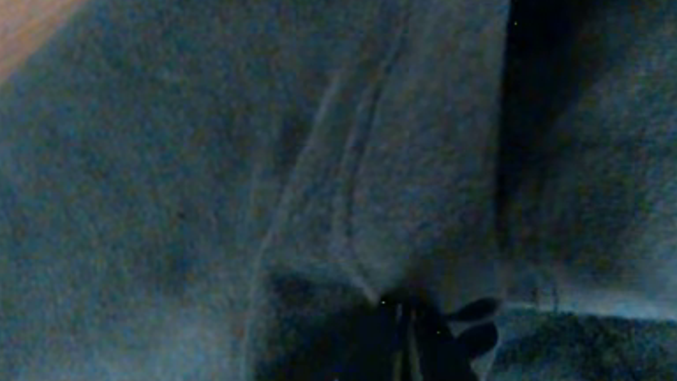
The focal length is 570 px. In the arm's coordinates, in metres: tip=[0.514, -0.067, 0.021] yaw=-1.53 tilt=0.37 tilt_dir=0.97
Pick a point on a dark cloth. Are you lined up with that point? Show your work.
Dark cloth: pixel (360, 106)
Spot straight below the gripper: (429, 286)
Error right in the picture ~ -0.014 m
Error up in the picture ~ 0.035 m
Picture right, in the arm's axes = (cos(yaw), sin(yaw)) = (cos(-1.53), sin(-1.53)) = (0.041, -0.999)
Picture up, in the arm's axes = (-sin(yaw), cos(yaw)) = (0.999, 0.041)
Move = error right * picture right + error up * picture up = -0.014 * (0.041, -0.999) + 0.035 * (0.999, 0.041) = (0.034, 0.015) m
Goal = tip + move = (0.514, -0.067) + (0.034, 0.015) = (0.548, -0.052) m
Distance to move = sqrt(0.034**2 + 0.015**2) = 0.037 m
Lined up (within 0.02 m)? 0.037 >= 0.02, so no
